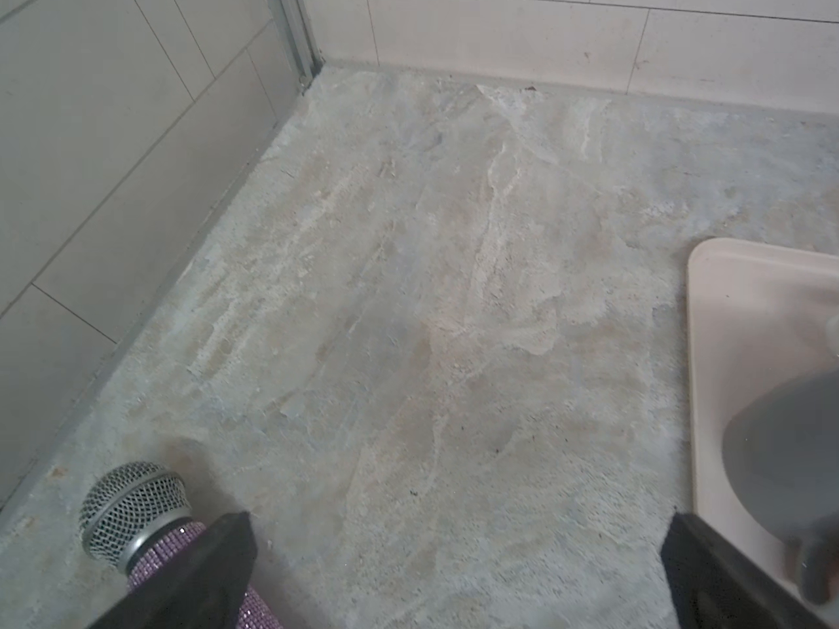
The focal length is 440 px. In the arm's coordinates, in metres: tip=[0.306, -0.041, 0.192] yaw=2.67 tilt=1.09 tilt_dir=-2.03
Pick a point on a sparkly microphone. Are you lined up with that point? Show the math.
Sparkly microphone: at (137, 512)
Spot straight below the gripper: (464, 592)
Gap right in the picture ~ -0.174 m
Gap up in the picture ~ 0.033 m
Picture right, in the arm's axes = (cos(yaw), sin(yaw)) = (cos(2.67), sin(2.67)) = (-0.891, 0.454)
Picture up, in the arm's axes = (-sin(yaw), cos(yaw)) = (-0.454, -0.891)
Move = gap right * picture right + gap up * picture up = -0.174 * (-0.891, 0.454) + 0.033 * (-0.454, -0.891) = (0.140, -0.108) m
New position = tip + move = (0.306, -0.041) + (0.140, -0.108) = (0.446, -0.149) m
Length of the move = sqrt(0.140**2 + (-0.108)**2) = 0.177 m
Lined up (within 0.02 m)? 0.177 >= 0.02, so no
